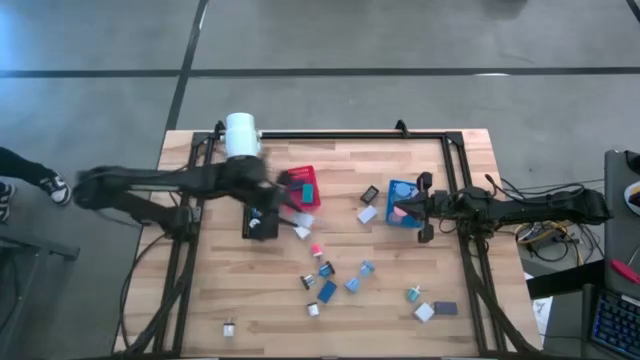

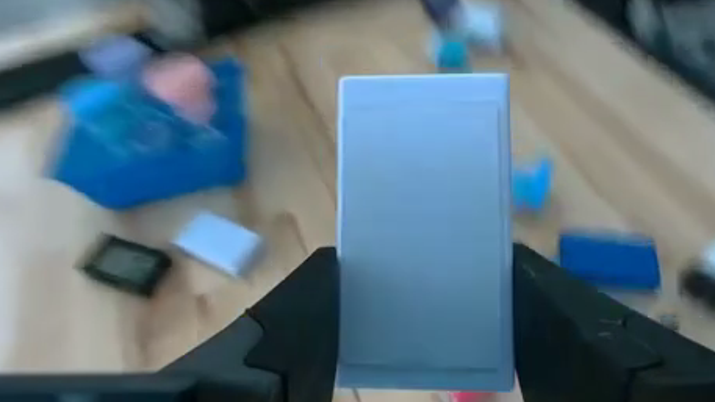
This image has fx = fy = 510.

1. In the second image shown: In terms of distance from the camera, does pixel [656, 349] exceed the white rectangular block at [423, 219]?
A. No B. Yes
A. No
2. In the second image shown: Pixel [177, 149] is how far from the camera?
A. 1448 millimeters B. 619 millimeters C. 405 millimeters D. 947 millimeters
C. 405 millimeters
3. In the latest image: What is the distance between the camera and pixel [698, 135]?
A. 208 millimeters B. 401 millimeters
B. 401 millimeters
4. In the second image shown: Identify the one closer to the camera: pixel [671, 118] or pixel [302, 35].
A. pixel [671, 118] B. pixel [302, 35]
A. pixel [671, 118]
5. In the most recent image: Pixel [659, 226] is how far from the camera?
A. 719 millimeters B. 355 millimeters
B. 355 millimeters
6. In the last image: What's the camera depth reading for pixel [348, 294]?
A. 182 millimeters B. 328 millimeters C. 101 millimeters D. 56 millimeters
C. 101 millimeters
